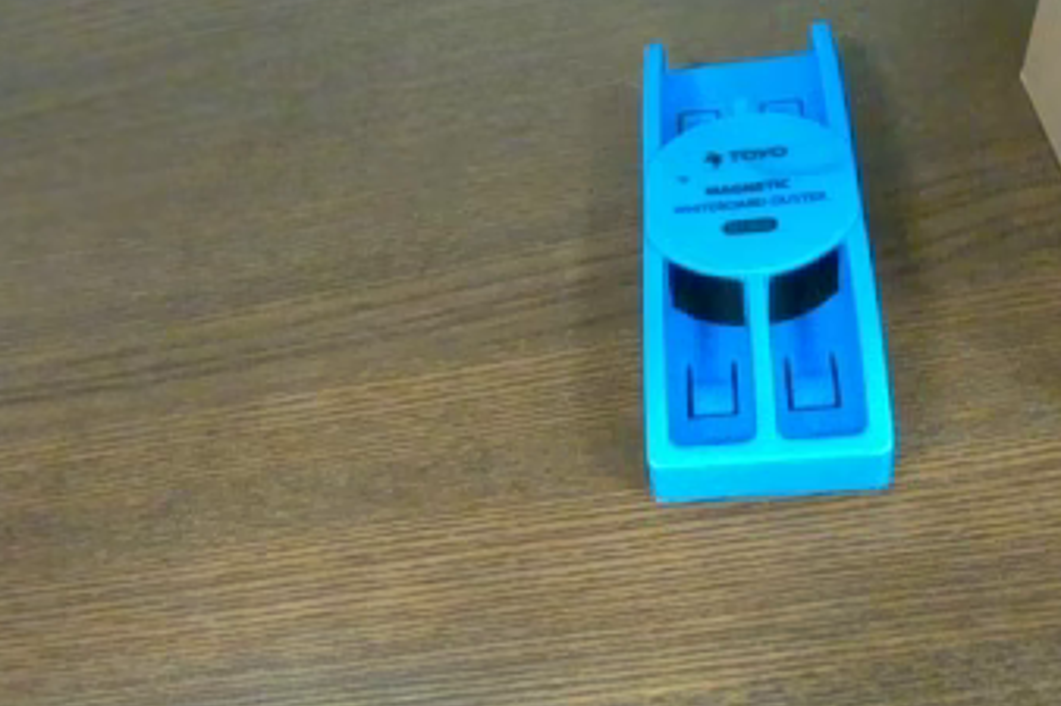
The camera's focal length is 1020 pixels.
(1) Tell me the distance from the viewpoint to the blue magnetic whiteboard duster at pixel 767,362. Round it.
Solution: The camera is 22 centimetres from the blue magnetic whiteboard duster at pixel 767,362.
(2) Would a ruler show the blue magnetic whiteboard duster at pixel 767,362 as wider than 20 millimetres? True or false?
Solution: True.
